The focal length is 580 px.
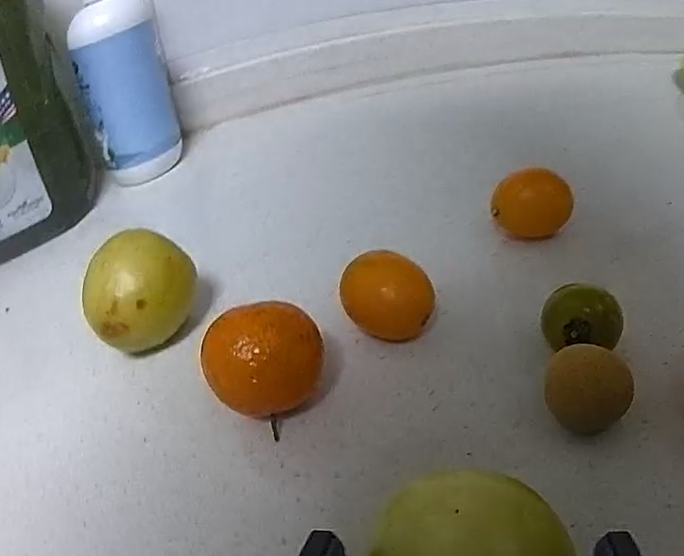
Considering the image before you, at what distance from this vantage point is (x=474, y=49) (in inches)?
18.99

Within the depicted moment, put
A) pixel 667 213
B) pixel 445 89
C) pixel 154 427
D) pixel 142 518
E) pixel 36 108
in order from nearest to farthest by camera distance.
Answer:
pixel 142 518 < pixel 154 427 < pixel 667 213 < pixel 36 108 < pixel 445 89

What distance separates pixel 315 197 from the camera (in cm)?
32.3

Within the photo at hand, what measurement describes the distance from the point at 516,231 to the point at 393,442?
4.64 inches

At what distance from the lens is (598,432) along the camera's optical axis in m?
0.160

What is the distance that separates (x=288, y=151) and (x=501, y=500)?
1.046ft

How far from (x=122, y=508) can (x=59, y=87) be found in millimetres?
297

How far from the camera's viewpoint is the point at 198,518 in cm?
16.8

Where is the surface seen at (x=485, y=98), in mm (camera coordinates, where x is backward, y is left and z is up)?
(-418, -102, 140)

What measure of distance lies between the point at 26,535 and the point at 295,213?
0.673 feet

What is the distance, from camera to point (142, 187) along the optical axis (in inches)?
15.56

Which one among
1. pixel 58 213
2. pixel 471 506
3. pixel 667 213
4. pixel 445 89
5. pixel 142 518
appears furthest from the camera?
pixel 445 89

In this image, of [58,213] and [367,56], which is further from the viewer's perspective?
[367,56]

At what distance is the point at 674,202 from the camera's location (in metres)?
0.267

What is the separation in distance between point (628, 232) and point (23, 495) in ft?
0.941

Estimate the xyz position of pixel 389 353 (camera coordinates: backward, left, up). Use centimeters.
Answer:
(-21.1, -1.7, -2.8)

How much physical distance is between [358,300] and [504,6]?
398 mm

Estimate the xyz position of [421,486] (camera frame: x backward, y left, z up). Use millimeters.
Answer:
(-114, -16, -43)

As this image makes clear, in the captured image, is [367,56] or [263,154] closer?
[263,154]

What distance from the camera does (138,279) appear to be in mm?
217

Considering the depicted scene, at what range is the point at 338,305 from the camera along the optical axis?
0.788ft

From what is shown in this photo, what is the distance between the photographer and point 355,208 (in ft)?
0.999

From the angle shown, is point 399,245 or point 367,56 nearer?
point 399,245
